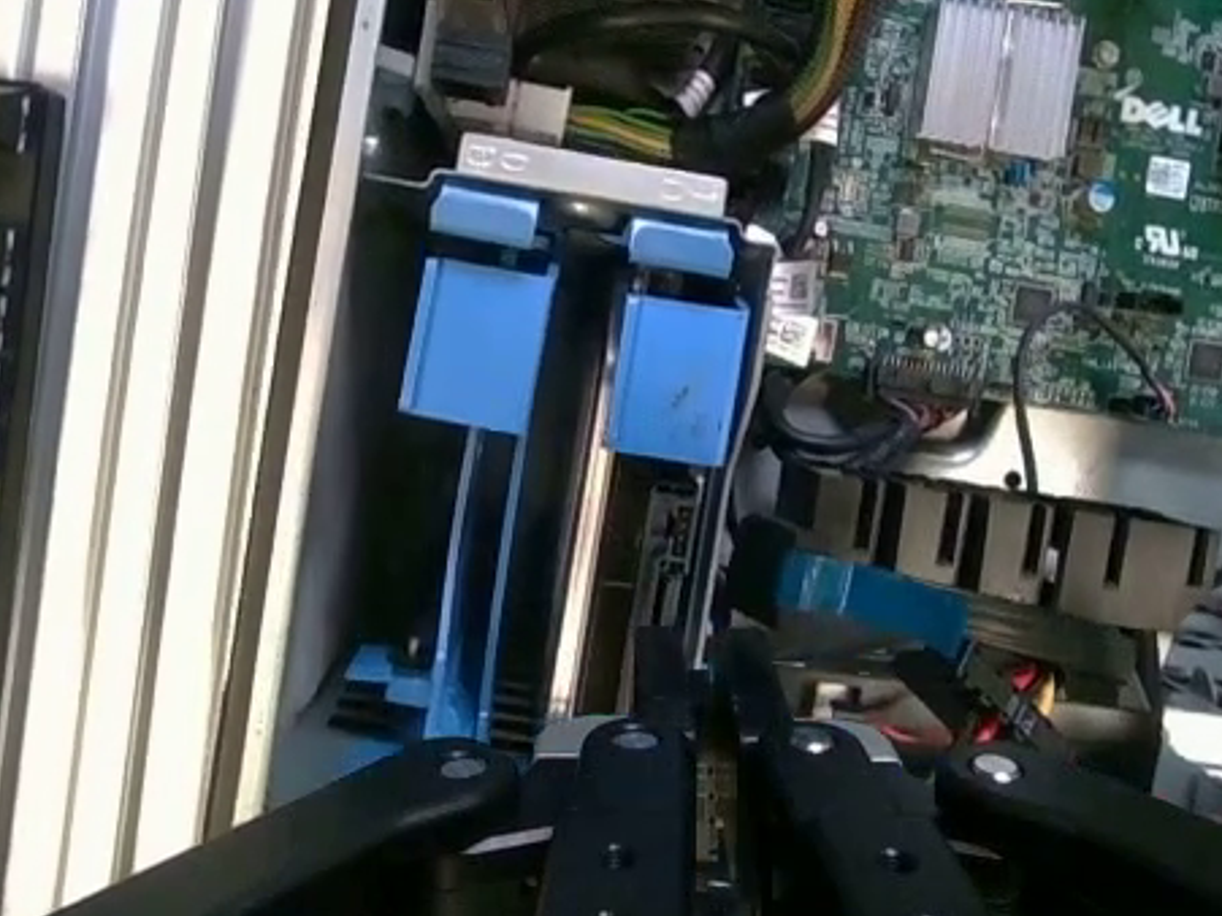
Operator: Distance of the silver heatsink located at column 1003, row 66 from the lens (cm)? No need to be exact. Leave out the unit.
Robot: 31
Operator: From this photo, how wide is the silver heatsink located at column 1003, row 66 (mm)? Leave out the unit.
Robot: 44
